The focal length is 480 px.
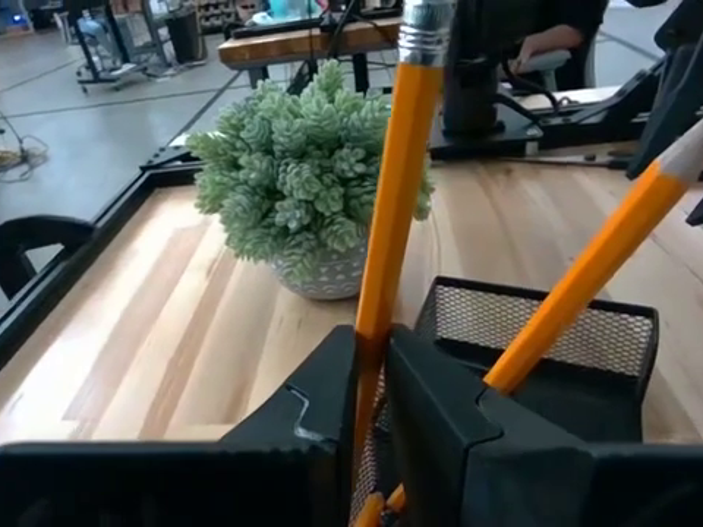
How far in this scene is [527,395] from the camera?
0.25 meters

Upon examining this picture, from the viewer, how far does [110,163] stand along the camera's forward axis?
3.37m

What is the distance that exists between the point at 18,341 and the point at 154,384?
0.13 m

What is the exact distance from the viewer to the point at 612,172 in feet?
1.48

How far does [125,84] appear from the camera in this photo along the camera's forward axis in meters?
5.18

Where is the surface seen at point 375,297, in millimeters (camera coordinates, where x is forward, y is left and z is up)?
(95, -5, -7)

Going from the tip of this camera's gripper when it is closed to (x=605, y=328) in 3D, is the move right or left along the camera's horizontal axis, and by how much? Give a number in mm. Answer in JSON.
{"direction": "right", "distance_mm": 124}

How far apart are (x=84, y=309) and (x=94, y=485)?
389 millimetres

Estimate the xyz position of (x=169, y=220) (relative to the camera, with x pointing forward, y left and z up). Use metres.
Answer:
(0.483, 0.188, 0.045)

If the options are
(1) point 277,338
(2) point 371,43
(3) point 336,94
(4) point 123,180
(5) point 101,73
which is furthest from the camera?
(5) point 101,73

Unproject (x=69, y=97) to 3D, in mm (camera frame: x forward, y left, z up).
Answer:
(4998, 3046, 1796)

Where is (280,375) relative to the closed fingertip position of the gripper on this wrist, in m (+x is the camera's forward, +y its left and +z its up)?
(0.178, 0.050, -0.048)

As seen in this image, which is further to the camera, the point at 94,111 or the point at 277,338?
the point at 94,111

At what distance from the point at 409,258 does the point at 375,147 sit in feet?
0.38

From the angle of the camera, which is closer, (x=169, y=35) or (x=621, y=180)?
(x=621, y=180)

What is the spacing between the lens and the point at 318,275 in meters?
0.30

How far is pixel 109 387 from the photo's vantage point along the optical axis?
296 mm

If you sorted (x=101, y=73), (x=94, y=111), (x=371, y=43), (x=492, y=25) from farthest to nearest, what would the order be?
(x=101, y=73) > (x=94, y=111) > (x=371, y=43) > (x=492, y=25)

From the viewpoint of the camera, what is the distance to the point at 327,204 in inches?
10.57

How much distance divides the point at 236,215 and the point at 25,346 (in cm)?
20.5

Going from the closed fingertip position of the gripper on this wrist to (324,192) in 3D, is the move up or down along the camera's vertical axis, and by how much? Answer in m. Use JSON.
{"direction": "up", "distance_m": 0.060}

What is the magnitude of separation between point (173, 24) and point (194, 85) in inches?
40.10

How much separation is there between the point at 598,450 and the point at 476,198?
42.3 cm

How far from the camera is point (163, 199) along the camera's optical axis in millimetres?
528

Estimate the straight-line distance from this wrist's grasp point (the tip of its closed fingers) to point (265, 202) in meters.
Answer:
0.18

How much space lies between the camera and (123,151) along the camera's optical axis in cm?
355.1

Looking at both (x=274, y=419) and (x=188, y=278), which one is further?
(x=188, y=278)
